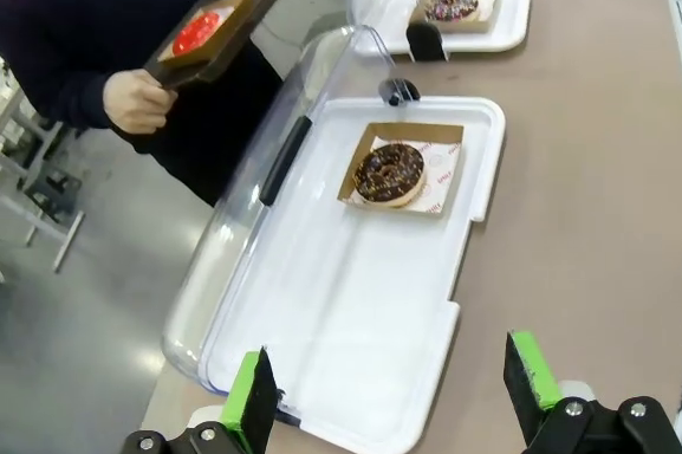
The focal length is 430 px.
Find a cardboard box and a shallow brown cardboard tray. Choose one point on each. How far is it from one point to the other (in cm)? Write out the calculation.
Cardboard box: pixel (437, 142), depth ≈ 56.5 cm
Shallow brown cardboard tray: pixel (390, 131), depth ≈ 59.0 cm
Offset across the image ≈ 6.6 cm
Depth offset = 59.0 − 56.5 = 2.5 cm
Total distance = √(offset across the image² + depth offset²) = √(6.6² + 2.5²) = 7.1 cm
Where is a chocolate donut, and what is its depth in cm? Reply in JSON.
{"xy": [387, 177], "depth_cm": 52.9}
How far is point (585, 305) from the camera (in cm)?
40.7
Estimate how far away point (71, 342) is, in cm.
209.4
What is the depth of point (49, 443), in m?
1.785
